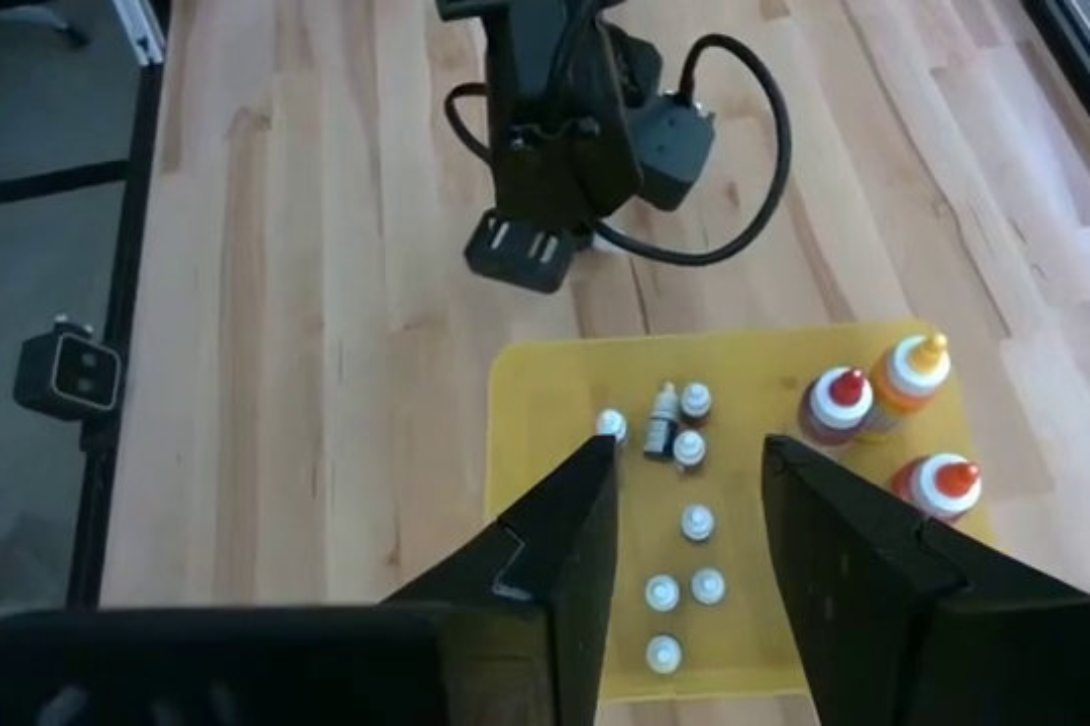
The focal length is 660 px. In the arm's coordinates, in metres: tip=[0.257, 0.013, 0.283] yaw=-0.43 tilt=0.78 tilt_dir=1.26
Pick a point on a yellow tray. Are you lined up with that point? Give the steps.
Yellow tray: pixel (578, 376)
Spot straight below the gripper: (718, 592)
Error right in the picture ≈ -0.086 m
Error up in the picture ≈ 0.138 m
Picture right, in the arm's axes = (cos(yaw), sin(yaw)) = (cos(-0.43), sin(-0.43)) = (0.909, -0.417)
Picture up, in the arm's axes = (-sin(yaw), cos(yaw)) = (0.417, 0.909)
Move = error right × picture right + error up × picture up = -0.086 × (0.909, -0.417) + 0.138 × (0.417, 0.909) = (-0.021, 0.161) m
New position = tip + move = (0.257, 0.013) + (-0.021, 0.161) = (0.236, 0.174) m
Length of the move = √((-0.021)² + 0.161²) = 0.162 m
Lined up (within 0.02 m)? 0.162 ≥ 0.02, so no
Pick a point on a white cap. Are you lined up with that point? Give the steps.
White cap: pixel (665, 654)
Spot straight below the gripper: (718, 592)
Error right in the picture ≈ -0.028 m
Error up in the picture ≈ -0.030 m
Picture right, in the arm's axes = (cos(yaw), sin(yaw)) = (cos(-0.43), sin(-0.43)) = (0.909, -0.417)
Picture up, in the arm's axes = (-sin(yaw), cos(yaw)) = (0.417, 0.909)
Move = error right × picture right + error up × picture up = -0.028 × (0.909, -0.417) + (-0.030) × (0.417, 0.909) = (-0.038, -0.016) m
New position = tip + move = (0.257, 0.013) + (-0.038, -0.016) = (0.219, -0.003) m
Length of the move = √((-0.038)² + (-0.016)²) = 0.041 m
Lined up (within 0.02 m)? 0.041 ≥ 0.02, so no
